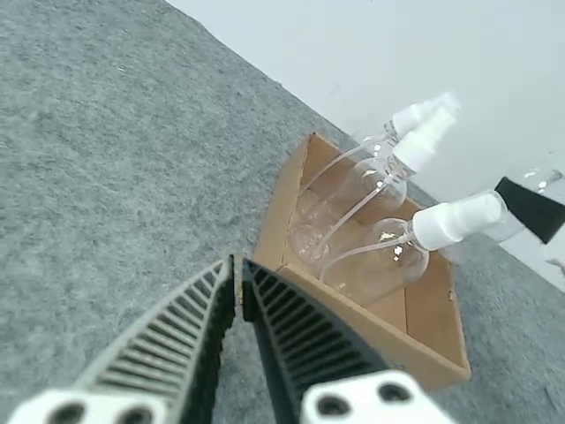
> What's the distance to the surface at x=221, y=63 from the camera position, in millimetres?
404 mm.
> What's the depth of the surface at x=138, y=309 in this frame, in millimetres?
226 mm.
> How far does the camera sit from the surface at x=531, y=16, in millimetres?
370 mm.
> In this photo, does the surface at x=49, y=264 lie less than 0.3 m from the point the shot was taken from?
Yes.
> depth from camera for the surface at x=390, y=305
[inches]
14.2 in.
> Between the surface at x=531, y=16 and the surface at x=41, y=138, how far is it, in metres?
0.425 m.
